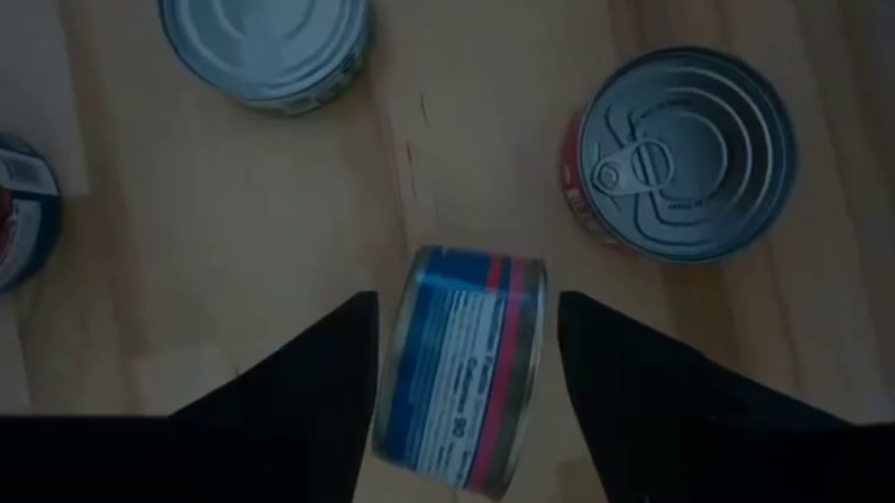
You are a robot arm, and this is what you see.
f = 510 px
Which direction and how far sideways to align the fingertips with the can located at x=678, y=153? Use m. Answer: Right by 0.090 meters.
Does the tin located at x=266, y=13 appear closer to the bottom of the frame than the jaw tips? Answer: No.
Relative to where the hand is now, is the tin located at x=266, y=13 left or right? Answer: Left.
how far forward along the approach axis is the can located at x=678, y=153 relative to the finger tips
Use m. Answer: Around 0.102 meters.
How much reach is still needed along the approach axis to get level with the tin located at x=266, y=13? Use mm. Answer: Around 124 millimeters.
